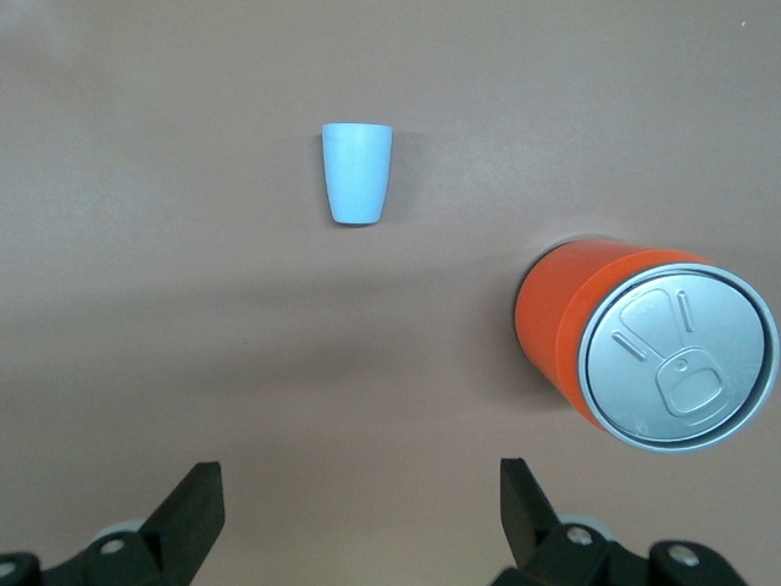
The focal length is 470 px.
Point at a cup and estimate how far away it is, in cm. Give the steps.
Position in the image: (356, 149)
Opposite edges: (356, 123), (356, 224)
Size in the image = 224 - 123 = 101 px
Real size ~ 10.8 cm
Depth = focal length * real size / size in the image = 470 * 10.8 / 101 = 50.3 cm
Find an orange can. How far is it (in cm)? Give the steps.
Position in the image: (654, 341)
Opposite edges: (597, 424), (693, 254)
Size in the image = sqrt((693 - 597)**2 + (424 - 254)**2) = 195 px
Real size ~ 16.4 cm
Depth = focal length * real size / size in the image = 470 * 16.4 / 195 = 39.5 cm
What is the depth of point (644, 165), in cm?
55.7
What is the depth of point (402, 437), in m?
0.62
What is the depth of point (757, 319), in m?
0.39
